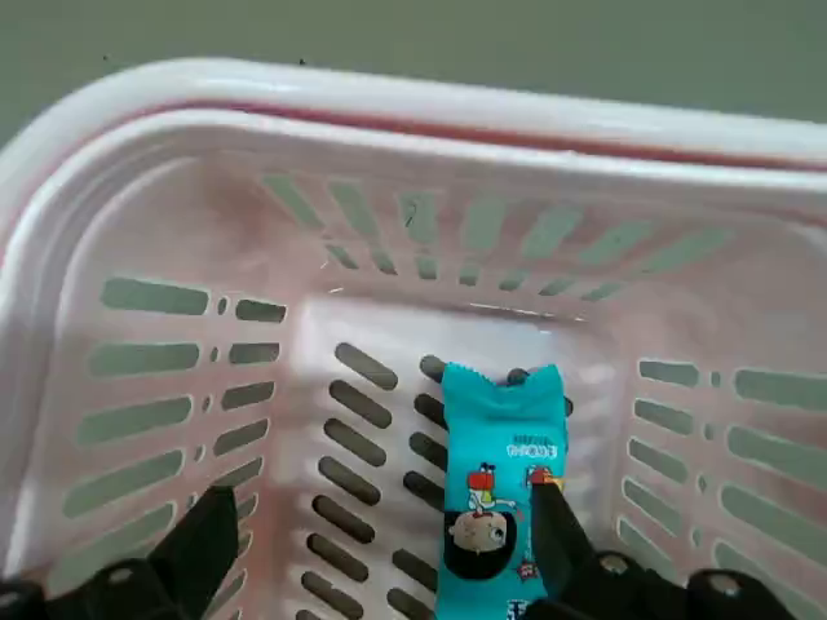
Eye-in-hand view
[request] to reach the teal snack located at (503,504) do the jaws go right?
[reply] Yes
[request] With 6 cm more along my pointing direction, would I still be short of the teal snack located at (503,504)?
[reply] No
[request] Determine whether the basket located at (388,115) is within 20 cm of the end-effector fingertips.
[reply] Yes
